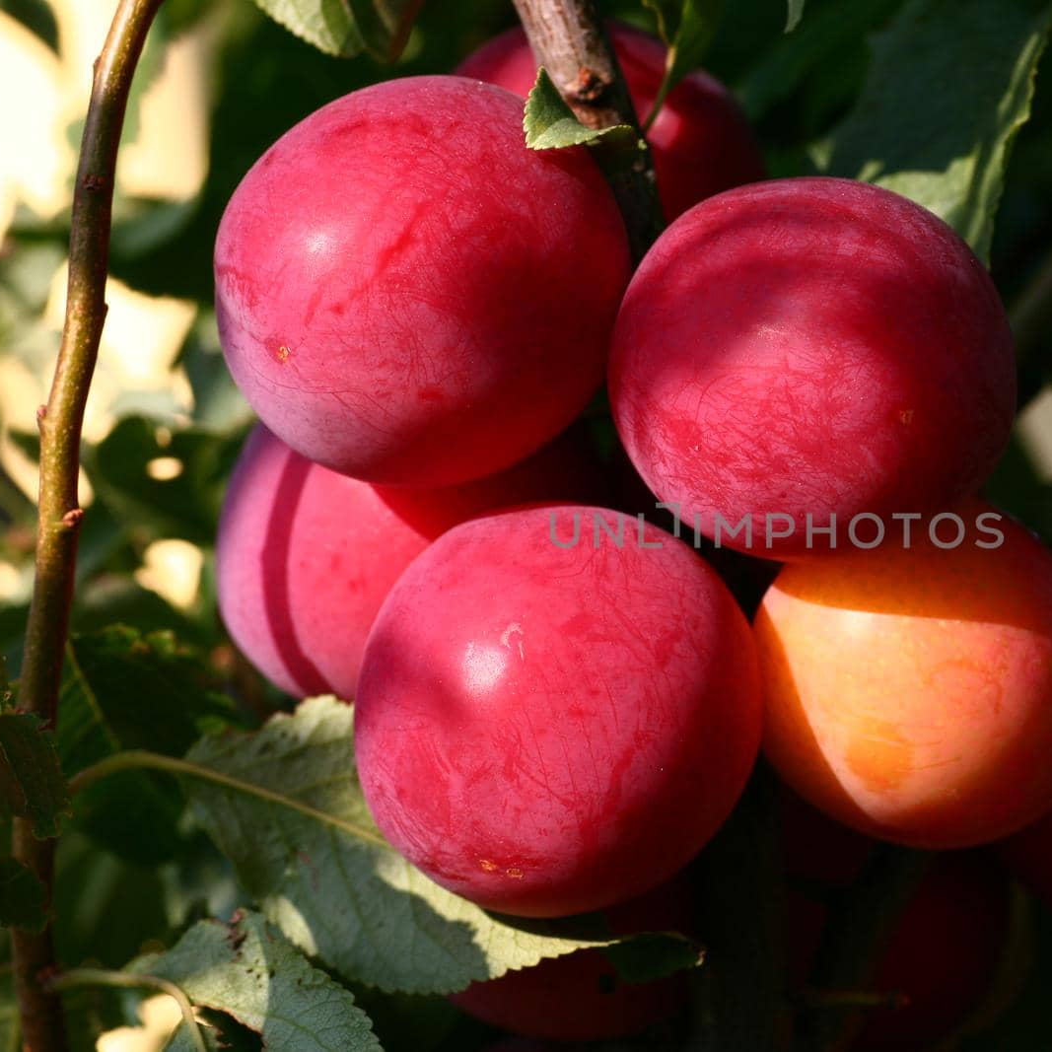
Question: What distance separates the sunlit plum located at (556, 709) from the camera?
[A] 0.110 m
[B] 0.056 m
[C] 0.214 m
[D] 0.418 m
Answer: [C]

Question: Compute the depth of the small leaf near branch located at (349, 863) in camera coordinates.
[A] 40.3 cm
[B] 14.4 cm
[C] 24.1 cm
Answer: [C]

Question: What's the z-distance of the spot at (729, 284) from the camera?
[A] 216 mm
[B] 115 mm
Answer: [A]

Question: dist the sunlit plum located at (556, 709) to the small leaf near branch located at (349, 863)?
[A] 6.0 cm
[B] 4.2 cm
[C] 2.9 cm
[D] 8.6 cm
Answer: [B]

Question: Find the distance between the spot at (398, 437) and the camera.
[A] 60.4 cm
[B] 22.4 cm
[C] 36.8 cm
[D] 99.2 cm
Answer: [B]

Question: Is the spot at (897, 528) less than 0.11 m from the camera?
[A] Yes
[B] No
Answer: [B]

